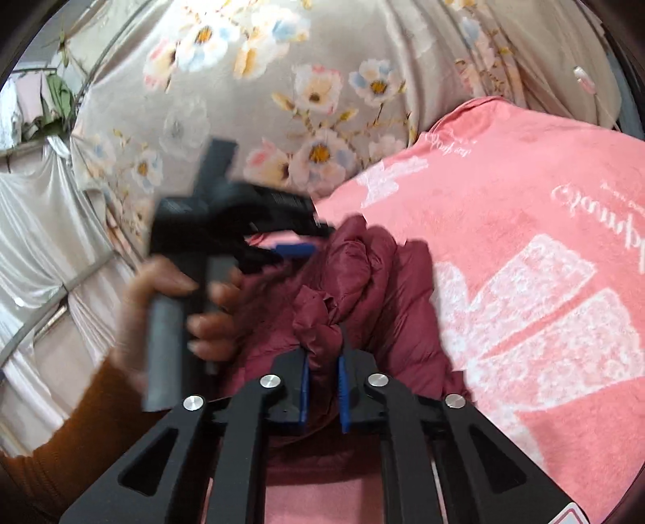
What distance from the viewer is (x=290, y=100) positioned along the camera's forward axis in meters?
0.62

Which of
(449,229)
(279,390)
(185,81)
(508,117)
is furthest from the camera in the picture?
(185,81)

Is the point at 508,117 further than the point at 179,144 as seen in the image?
No

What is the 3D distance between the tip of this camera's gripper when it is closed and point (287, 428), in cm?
6.5

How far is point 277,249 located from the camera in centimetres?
25.8

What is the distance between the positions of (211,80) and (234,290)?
769mm

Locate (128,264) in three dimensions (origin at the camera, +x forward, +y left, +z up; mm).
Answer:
(839, 848, 26)

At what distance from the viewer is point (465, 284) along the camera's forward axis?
223mm

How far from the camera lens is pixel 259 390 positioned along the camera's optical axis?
7.2 cm

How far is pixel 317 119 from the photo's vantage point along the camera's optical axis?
0.67 meters

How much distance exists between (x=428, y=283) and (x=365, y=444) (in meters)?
0.15

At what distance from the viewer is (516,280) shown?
0.18 metres

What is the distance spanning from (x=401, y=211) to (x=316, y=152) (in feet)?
1.41

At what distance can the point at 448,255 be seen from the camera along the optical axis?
0.27m

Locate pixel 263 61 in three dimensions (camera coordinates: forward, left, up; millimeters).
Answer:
(542, 184, 633)

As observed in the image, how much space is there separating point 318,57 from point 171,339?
0.82 meters

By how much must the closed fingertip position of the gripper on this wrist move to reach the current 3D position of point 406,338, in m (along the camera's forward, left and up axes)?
(0.044, -0.060, -0.014)

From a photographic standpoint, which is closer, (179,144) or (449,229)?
(449,229)

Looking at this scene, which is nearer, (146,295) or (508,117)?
(146,295)

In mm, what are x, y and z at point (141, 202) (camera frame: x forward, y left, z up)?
(770, 725, 270)

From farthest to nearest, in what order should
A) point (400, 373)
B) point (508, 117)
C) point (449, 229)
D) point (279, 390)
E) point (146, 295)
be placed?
point (508, 117) → point (449, 229) → point (400, 373) → point (146, 295) → point (279, 390)

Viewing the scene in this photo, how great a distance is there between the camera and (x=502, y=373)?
135mm

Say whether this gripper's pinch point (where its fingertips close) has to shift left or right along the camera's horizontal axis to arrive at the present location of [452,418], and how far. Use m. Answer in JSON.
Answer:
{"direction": "right", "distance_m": 0.037}

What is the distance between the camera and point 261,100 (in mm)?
611

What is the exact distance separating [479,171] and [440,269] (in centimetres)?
26.8

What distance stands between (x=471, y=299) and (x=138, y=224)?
1130mm

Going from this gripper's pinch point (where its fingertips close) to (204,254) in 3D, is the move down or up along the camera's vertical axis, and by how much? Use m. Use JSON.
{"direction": "up", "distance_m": 0.048}
